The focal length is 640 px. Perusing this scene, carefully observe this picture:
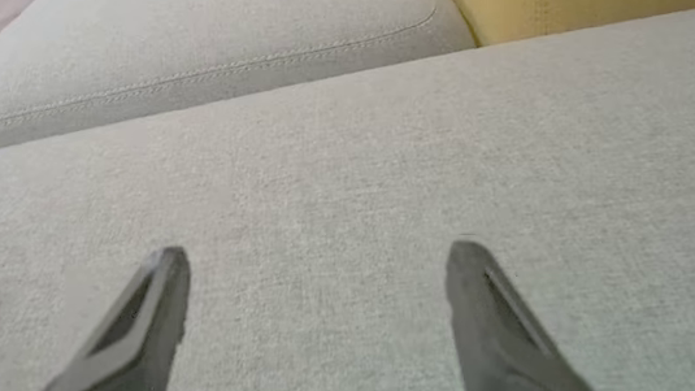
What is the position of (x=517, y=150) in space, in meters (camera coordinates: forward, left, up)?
(0.275, -0.071, 0.019)

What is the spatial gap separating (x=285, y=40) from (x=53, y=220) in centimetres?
32.9

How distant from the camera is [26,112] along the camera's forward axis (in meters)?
0.573

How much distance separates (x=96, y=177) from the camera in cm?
32.6

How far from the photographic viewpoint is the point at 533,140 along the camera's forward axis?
280 millimetres

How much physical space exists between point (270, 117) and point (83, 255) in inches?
5.27

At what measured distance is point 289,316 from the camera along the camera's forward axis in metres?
0.212

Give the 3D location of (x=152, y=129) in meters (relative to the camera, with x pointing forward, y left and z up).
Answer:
(0.380, 0.117, 0.040)

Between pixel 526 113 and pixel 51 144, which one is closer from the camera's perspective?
pixel 526 113

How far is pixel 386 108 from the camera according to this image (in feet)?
1.096

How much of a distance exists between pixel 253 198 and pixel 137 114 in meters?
0.344

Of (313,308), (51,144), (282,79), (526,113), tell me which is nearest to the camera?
(313,308)

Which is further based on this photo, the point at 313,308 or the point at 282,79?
the point at 282,79

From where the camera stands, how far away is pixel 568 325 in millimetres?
193

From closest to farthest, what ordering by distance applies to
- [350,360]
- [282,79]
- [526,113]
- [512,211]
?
[350,360], [512,211], [526,113], [282,79]

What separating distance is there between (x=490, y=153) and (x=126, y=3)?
532 millimetres

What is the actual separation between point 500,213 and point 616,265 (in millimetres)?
45

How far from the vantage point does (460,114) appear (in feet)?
1.025

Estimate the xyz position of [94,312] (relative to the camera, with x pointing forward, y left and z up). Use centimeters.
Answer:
(23.1, 9.4, -4.3)

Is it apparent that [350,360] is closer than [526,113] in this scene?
Yes

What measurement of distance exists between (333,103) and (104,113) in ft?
0.986

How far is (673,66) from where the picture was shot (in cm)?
32.3

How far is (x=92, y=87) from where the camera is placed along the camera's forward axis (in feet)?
1.888
